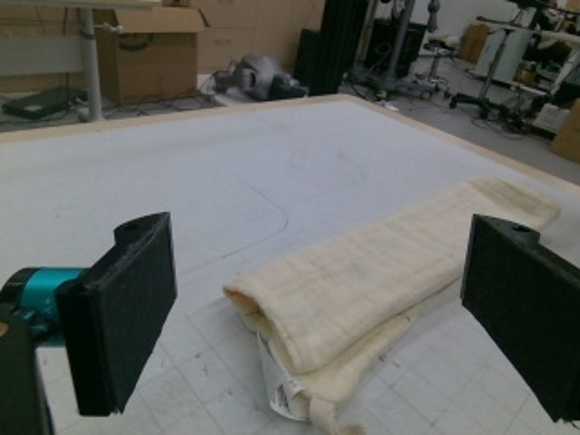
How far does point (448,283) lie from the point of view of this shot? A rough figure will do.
26cm

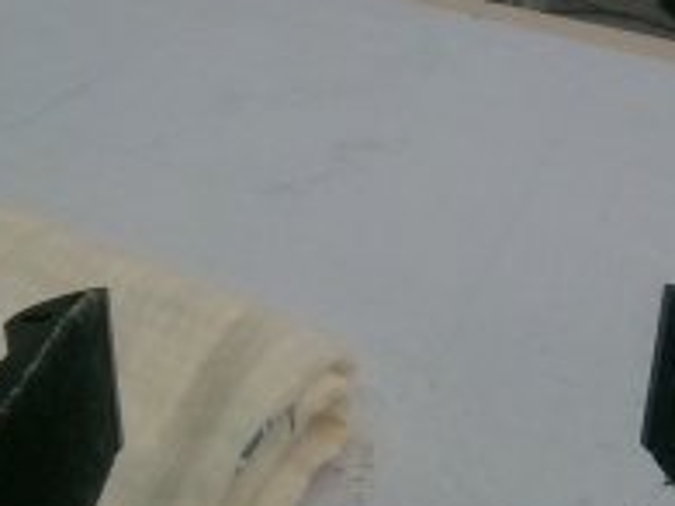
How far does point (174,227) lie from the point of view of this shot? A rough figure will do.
27cm

